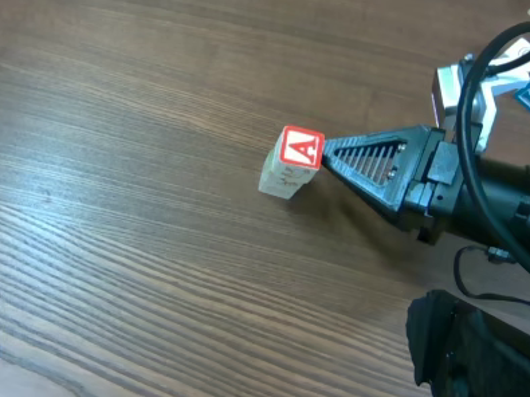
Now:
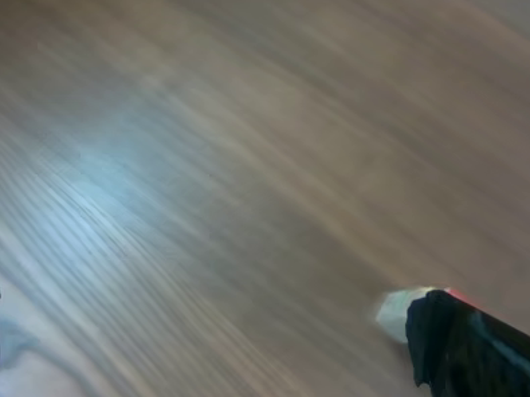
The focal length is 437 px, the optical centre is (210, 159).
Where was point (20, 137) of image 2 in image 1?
out of view
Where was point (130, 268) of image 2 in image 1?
[13, 234]
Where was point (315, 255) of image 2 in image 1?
[188, 154]
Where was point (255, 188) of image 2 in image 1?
[111, 116]
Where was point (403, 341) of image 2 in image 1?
[290, 196]
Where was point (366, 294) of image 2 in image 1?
[247, 170]
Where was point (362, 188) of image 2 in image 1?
[215, 78]
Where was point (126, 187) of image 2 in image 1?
out of view
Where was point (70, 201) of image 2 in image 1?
out of view
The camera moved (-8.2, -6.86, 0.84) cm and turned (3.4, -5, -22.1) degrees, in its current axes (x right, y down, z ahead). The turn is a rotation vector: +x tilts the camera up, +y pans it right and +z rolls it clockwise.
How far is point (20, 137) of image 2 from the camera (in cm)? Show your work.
In image 1: out of view, so can't triangulate
Estimated depth ≈ 39.5 cm
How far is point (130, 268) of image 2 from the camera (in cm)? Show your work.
In image 1: (13, 234)
Lens distortion: small
Without the rotation = (13, 234) rotated by (-3.4, 5, 22.1) degrees = (37, 187)
Shift in x = 37 − 130 = -93 px
Pixels from centre = 37 − 210 = -173 px
Depth = (focal length × move right − pixels from centre × move ahead) / shift = (437 × (-8.2) − (-173) × 0.84) / (-93) = (-3583.4 − (-145.32)) / (-93) = -3438.08 / (-93) = 37.0 cm
